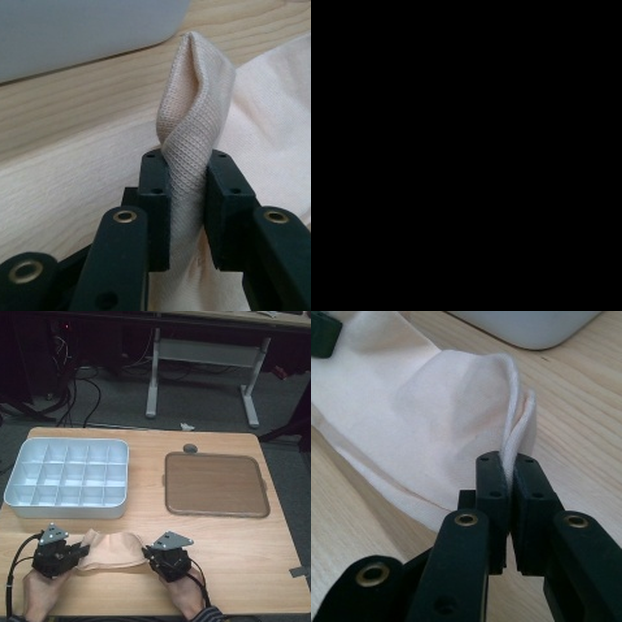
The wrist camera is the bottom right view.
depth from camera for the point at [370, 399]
16.6 centimetres.
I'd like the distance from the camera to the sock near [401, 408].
15.9 centimetres.
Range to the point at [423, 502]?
11.5 centimetres.
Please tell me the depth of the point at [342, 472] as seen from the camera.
15.9 centimetres.
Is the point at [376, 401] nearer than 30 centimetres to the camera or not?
Yes.
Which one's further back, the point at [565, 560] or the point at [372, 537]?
The point at [372, 537].
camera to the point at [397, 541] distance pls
13.5 centimetres.
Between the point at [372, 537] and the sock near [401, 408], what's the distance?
7.0 centimetres.
